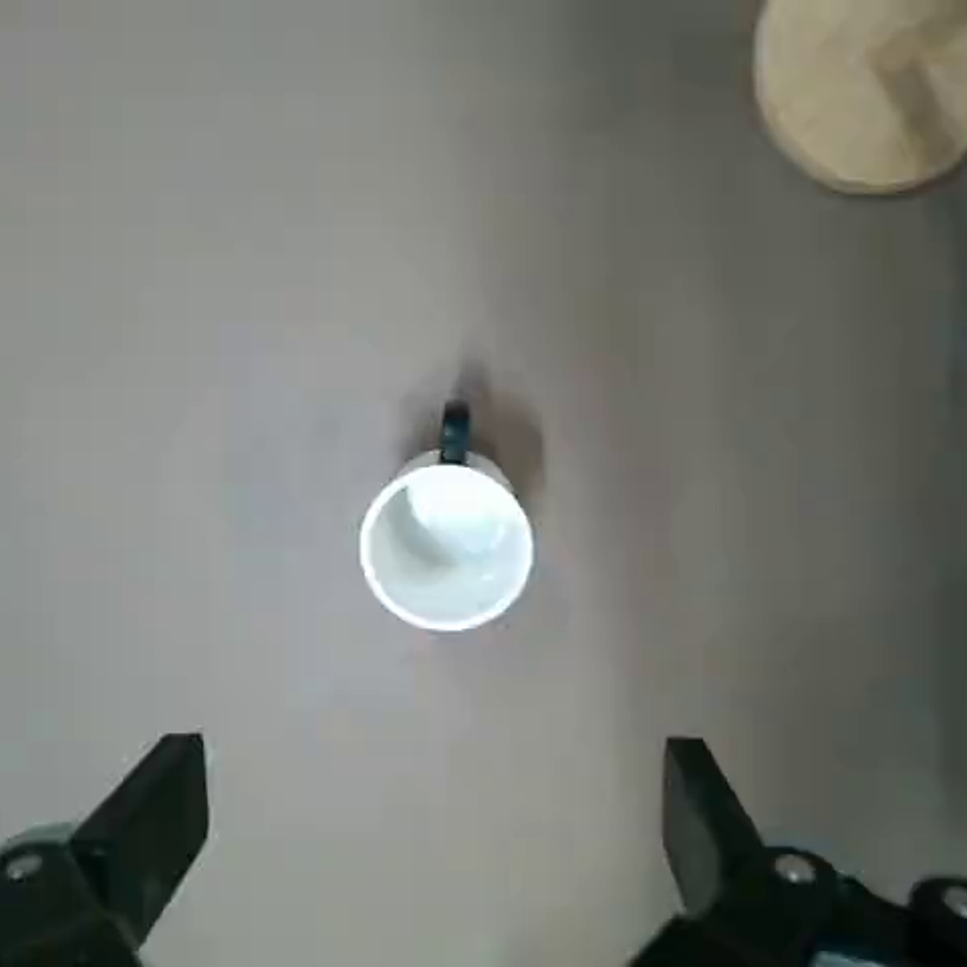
> Approach-axis distance from fingertips to the white mug, please. Use inches. No need to be exact. Digits only.
14
